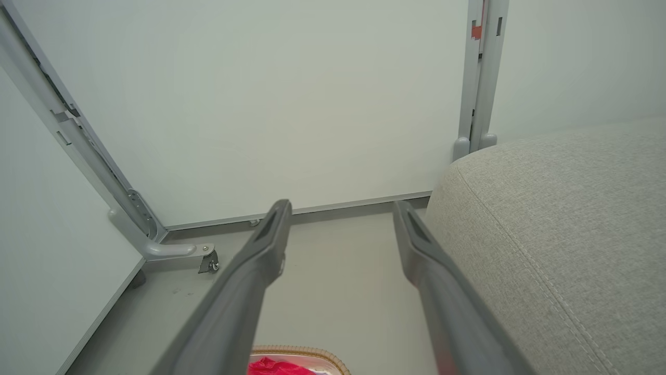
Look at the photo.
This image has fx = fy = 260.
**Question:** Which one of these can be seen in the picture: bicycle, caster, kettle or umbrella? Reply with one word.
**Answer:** Caster

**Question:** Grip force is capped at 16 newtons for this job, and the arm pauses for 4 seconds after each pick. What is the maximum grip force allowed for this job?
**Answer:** The grip force is capped at 16 newtons.

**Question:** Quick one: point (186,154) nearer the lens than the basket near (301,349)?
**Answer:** No

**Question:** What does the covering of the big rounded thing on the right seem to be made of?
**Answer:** Light grey woven fabric

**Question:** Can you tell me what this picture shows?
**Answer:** Two grey gripper fingers reach over a pale floor enclosed by white panels, with a light grey upholstered piece on the right and the rim of a container holding something bright pink at the bottom.

